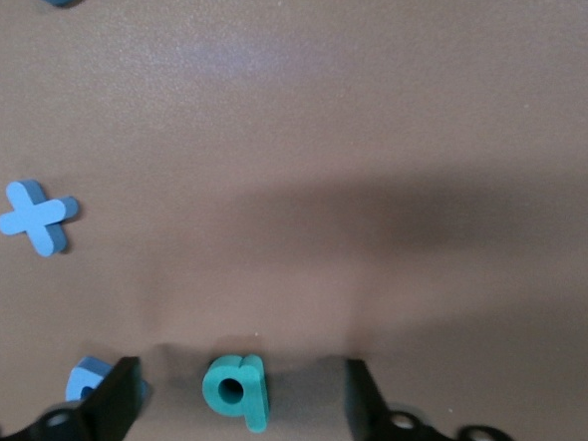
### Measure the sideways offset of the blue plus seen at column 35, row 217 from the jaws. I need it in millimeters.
79 mm to the left

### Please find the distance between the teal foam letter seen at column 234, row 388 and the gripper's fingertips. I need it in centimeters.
0.8 cm

